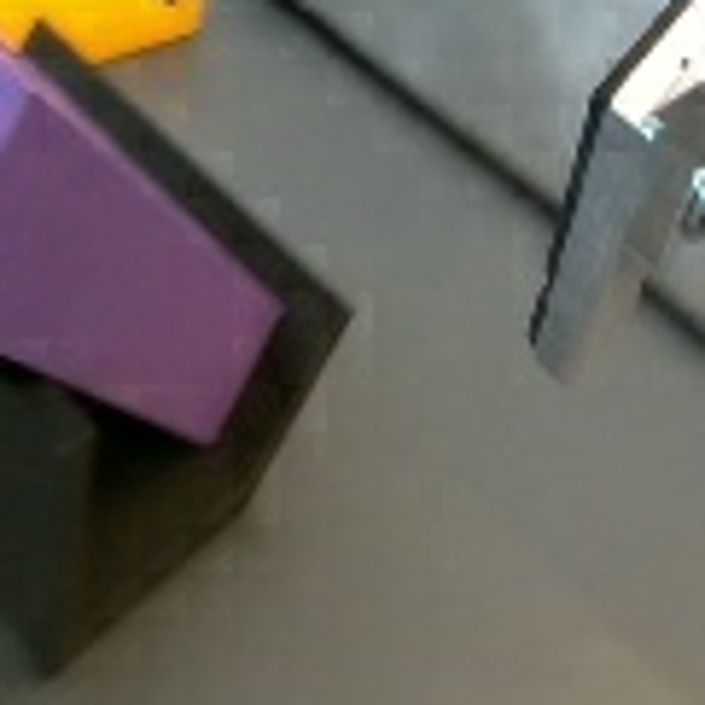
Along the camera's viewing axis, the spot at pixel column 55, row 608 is 169 mm out.
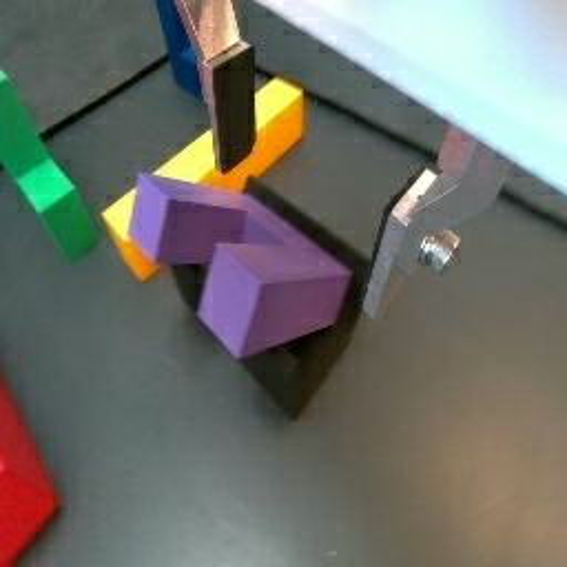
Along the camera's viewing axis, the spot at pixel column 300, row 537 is 186 mm out.
